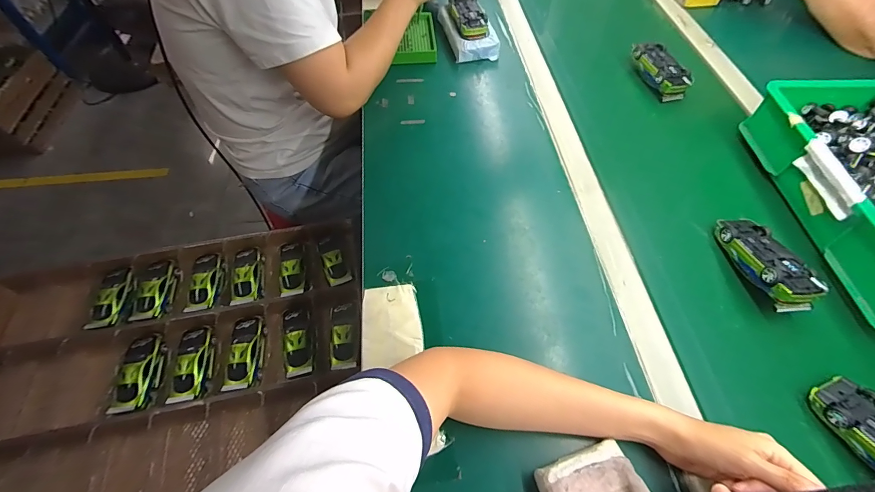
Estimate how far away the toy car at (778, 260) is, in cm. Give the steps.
Edge pixels: (721, 220), (808, 311)
True size ≈ 15.2 cm
Apparent size = sqrt((808 - 721)^2 + (311 - 220)^2) = 126 px
Focal length ≈ 380 px
Depth = focal length * true size / apparent size = 380 * 15.2 / 126 = 45.8 cm
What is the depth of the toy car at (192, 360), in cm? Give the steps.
Edge pixels: (203, 326), (186, 401)
True size ≈ 13.1 cm
Apparent size = sqrt((203 - 186)^2 + (401 - 326)^2) = 77 px
Depth = focal length * true size / apparent size = 380 * 13.1 / 77 = 64.6 cm
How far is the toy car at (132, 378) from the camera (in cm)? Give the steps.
Edge pixels: (151, 334), (128, 412)
True size ≈ 13.5 cm
Apparent size = sqrt((151 - 128)^2 + (412 - 334)^2) = 81 px
Depth = focal length * true size / apparent size = 380 * 13.5 / 81 = 63.3 cm
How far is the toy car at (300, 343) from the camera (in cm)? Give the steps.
Edge pixels: (295, 309), (300, 376)
True size ≈ 11.6 cm
Apparent size = sqrt((300 - 295)^2 + (376 - 309)^2) = 67 px
Depth = focal length * true size / apparent size = 380 * 11.6 / 67 = 65.8 cm
